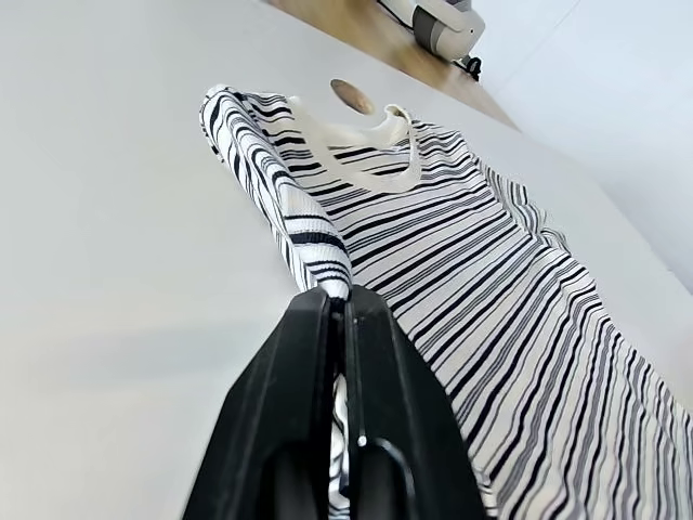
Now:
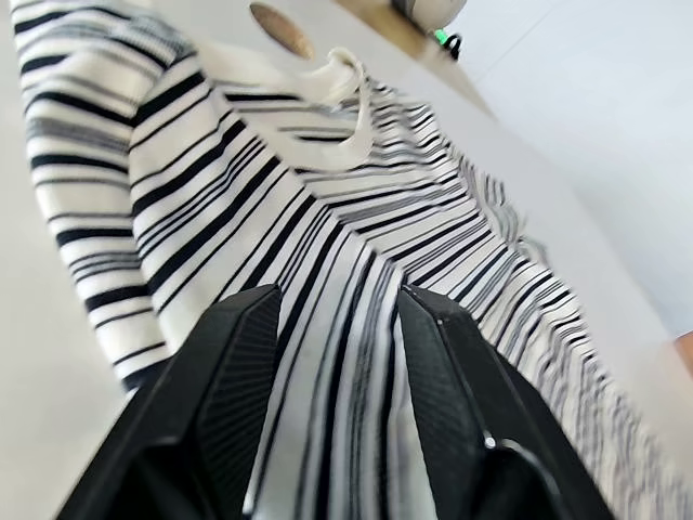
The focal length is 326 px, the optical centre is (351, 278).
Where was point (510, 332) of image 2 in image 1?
[535, 297]
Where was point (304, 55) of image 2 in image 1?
[365, 110]
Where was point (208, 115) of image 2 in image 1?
[331, 165]
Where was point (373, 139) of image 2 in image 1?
[421, 165]
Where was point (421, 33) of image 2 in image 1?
[444, 62]
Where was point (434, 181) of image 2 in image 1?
[469, 191]
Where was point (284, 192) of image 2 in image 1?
[373, 206]
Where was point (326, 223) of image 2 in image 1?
[400, 223]
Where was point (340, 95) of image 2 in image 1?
[397, 139]
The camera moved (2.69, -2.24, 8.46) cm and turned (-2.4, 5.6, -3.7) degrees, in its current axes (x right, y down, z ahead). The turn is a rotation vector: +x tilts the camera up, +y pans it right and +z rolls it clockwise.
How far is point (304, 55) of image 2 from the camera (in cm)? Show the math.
Match in image 1: (365, 110)
Lens distortion: small
Corrected for the turn = (365, 110) rotated by (2.4, -5.6, 3.7) degrees = (345, 93)
Parallax in x = 345 - 304 = 41 px
Pixels from centre = 345 - 351 = -6 px
Depth = (focal length * move right - pixels from centre * move ahead) / parallax = (326 * 2.69 - (-6) * 8.46) / 41 = (876.94 - (-50.76)) / 41 = 927.7 / 41 = 22.6 cm
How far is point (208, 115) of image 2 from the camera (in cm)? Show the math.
Match in image 1: (331, 165)
Lens distortion: small
Corrected for the turn = (331, 165) rotated by (2.4, -5.6, 3.7) degrees = (306, 146)
Parallax in x = 306 - 208 = 98 px
Pixels from centre = 306 - 351 = -45 px
Depth = (focal length * move right - pixels from centre * move ahead) / parallax = (326 * 2.69 - (-45) * 8.46) / 98 = (876.94 - (-380.7)) / 98 = 1257.64 / 98 = 12.8 cm
